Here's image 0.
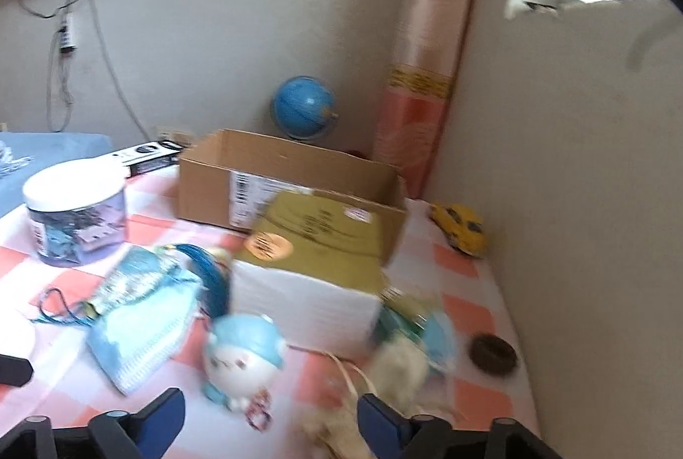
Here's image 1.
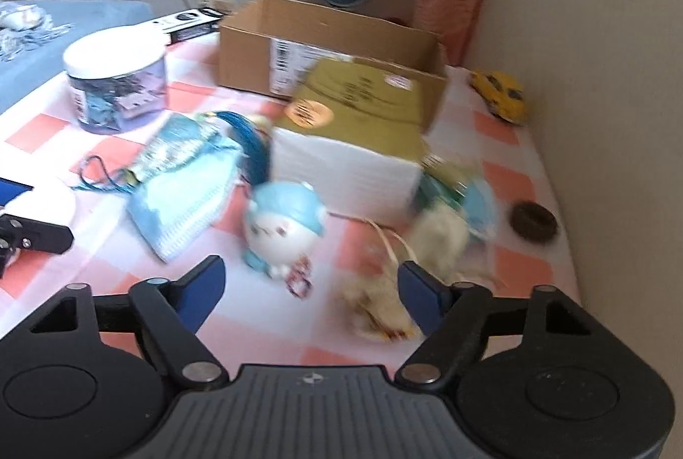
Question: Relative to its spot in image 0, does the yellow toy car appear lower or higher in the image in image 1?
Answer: higher

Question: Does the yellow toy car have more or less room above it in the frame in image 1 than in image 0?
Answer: less

